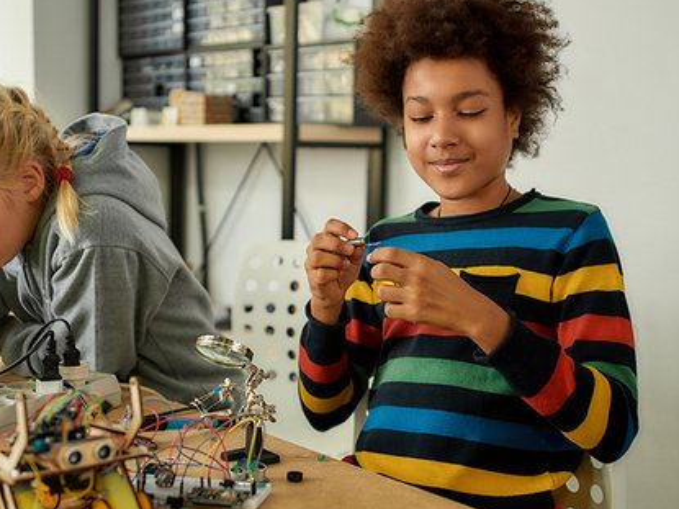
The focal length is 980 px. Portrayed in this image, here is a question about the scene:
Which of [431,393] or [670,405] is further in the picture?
[670,405]

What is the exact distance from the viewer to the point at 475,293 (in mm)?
989

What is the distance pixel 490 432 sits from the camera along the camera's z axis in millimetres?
1147

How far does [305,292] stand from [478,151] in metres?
0.73

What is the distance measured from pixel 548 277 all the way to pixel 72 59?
2.44 meters

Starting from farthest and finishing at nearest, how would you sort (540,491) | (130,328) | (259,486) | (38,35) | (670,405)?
(38,35), (670,405), (130,328), (540,491), (259,486)

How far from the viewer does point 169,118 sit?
296 cm

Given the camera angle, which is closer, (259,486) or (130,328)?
(259,486)

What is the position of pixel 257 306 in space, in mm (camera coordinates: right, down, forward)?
(-159, 102, 1900)

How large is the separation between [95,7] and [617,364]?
2565 mm

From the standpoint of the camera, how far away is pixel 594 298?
112 cm

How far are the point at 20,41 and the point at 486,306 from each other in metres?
2.56

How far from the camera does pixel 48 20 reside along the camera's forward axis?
3144 mm

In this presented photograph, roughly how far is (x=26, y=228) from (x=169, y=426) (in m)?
0.52

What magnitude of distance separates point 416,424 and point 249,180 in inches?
79.0

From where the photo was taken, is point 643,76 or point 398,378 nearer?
point 398,378

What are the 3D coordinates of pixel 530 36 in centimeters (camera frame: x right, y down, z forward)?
(24, -28, 126)

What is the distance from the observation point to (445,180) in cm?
122

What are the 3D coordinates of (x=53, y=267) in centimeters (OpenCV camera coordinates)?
(-42, 2, 143)

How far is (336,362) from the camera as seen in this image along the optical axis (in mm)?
1265

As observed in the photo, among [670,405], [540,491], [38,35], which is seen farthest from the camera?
[38,35]

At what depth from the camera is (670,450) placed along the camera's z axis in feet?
6.29

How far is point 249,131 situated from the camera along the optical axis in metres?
2.67
